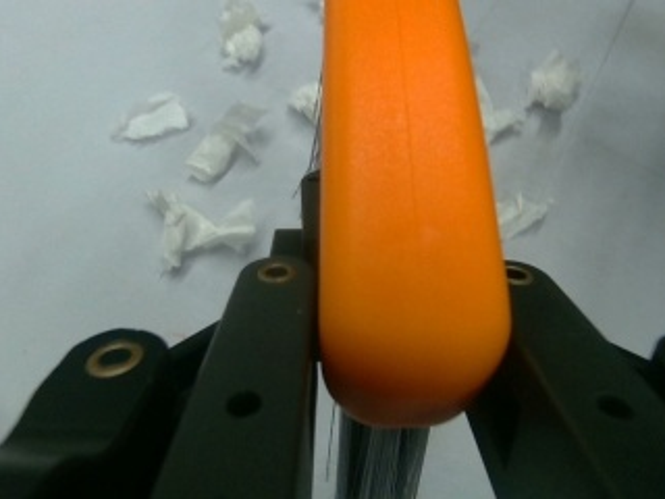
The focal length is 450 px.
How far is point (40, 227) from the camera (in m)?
0.22
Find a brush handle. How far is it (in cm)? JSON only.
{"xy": [414, 281], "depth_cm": 7.0}
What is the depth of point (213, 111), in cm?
27.0
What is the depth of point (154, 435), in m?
0.06
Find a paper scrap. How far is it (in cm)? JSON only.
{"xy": [156, 119], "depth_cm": 26.1}
